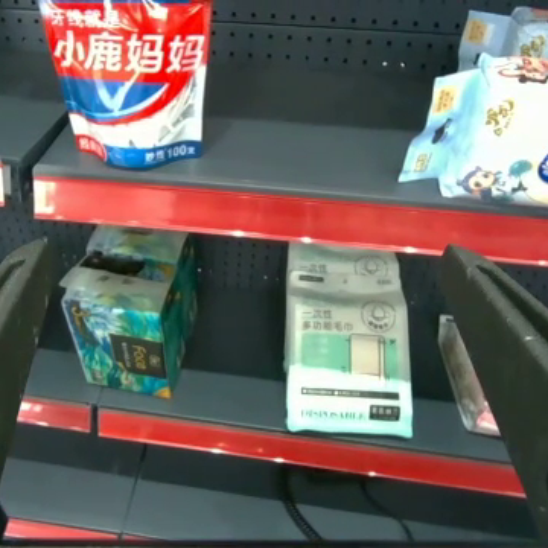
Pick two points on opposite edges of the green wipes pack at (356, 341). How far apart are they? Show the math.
Real size: about 16.7 cm
Edges: (286, 341), (407, 341)
Apparent size = 407 - 286 = 121 px
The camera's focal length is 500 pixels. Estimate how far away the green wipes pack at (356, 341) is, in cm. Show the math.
Depth = focal length * real size / apparent size = 500 * 16.7 / 121 = 69.0 cm
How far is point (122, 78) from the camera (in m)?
0.42
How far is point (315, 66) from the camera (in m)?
0.62
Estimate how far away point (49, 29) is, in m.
0.42
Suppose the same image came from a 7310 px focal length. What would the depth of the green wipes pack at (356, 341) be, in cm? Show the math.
Depth = focal length * real size / apparent size = 7310 * 16.7 / 121 = 1008.9 cm
